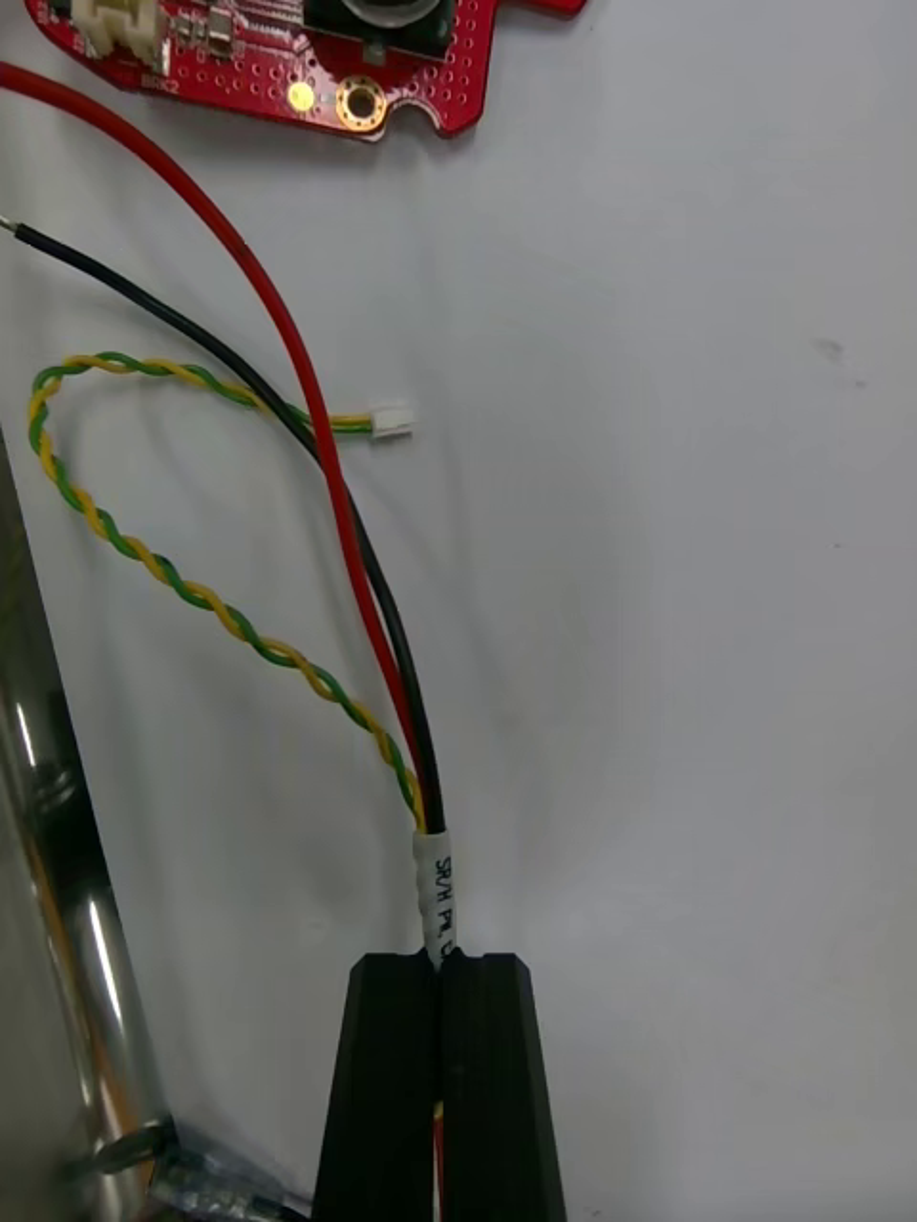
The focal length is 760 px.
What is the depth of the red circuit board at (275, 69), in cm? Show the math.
Actual span ≈ 4.6 cm
Edges: (92, 69), (486, 69)
Apparent span = 486 - 92 = 394 px
Distance = focal length × actual span / apparent span = 760 × 4.6 / 394 = 8.9 cm
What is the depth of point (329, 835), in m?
0.113
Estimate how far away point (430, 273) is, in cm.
9.8
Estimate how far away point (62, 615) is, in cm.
10.4
